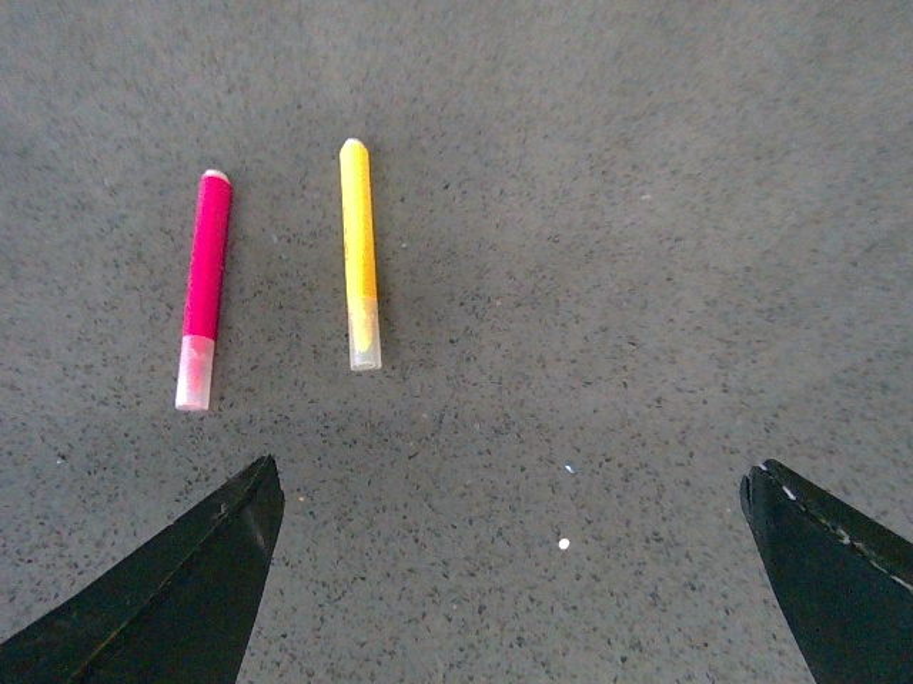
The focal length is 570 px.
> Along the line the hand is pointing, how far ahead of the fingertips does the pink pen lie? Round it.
~20 cm
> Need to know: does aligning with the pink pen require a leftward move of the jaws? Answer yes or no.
yes
